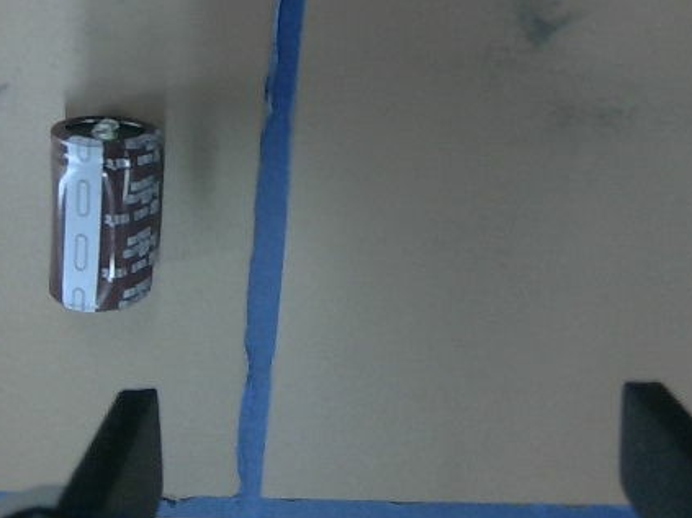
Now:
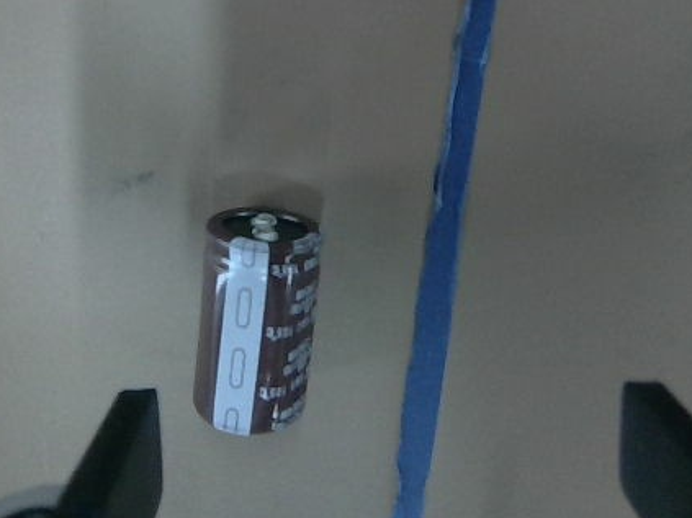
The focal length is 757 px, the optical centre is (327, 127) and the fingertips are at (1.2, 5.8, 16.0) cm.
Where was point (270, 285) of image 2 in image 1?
[106, 176]
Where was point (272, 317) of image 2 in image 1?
[109, 205]
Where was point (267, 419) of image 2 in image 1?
[113, 298]
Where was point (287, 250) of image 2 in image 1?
[122, 147]
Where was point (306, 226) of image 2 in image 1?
[145, 129]
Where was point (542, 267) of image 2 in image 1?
[366, 168]
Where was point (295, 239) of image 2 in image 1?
[129, 137]
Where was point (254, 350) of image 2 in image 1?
[95, 236]
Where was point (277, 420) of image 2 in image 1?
[122, 299]
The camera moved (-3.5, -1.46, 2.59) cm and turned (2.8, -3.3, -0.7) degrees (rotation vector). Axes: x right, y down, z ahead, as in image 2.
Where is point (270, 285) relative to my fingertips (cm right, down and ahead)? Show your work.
In image 1: (106, 176)
Lens distortion: small
With the camera's turn undone = (106, 176) rotated by (-2.8, 3.3, 0.7) degrees = (151, 210)
Parallax in x = 151 - 270 = -119 px
Pixels from centre = 151 - 327 = -176 px
Depth = (focal length × move right - pixels from centre × move ahead) / parallax = (757 × (-3.5) - (-176) × 2.59) / (-119) = (-2649.5 - (-455.84)) / (-119) = -2193.66 / (-119) = 18.4 cm
Right of the camera = (x - centre x) × depth / focal length = (270 - 327) × 18.4 / 757 = -1.4 cm
Down from the camera = (y - centre y) × depth / focal length = (285 - 127) × 18.4 / 757 = 3.8 cm
Offset = (right, down, depth) - fingertips = (-1.4, 3.8, 18.4) - (1.2, 5.8, 16.0) = (-2.6, -2.0, 2.4) cm
Between the fingers? no
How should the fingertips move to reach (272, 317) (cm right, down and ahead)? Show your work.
In image 1: (109, 205)
Lens distortion: small
With the camera's turn undone = (109, 205) rotated by (-2.8, 3.3, 0.7) degrees = (153, 239)
Parallax in x = 153 - 272 = -119 px
Pixels from centre = 153 - 327 = -174 px
Depth = (focal length × move right - pixels from centre × move ahead) / parallax = (757 × (-3.5) - (-174) × 2.59) / (-119) = (-2649.5 - (-450.66)) / (-119) = -2198.84 / (-119) = 18.5 cm
Right of the camera = (x - centre x) × depth / focal length = (272 - 327) × 18.5 / 757 = -1.3 cm
Down from the camera = (y - centre y) × depth / focal length = (317 - 127) × 18.5 / 757 = 4.6 cm
Offset = (right, down, depth) - fingertips = (-1.3, 4.6, 18.5) - (1.2, 5.8, 16.0) = (-2.5, -1.2, 2.5) cm
Between the fingers? no
